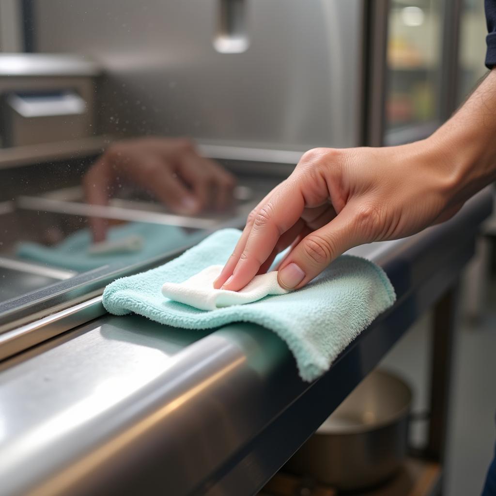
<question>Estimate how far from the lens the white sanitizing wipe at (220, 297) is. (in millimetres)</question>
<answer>It's 590 mm away.</answer>
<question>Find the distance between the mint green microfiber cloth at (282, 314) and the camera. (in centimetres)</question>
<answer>55.4 cm.</answer>
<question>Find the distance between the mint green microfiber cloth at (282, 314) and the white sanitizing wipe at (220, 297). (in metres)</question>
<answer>Estimated: 0.053 m.</answer>
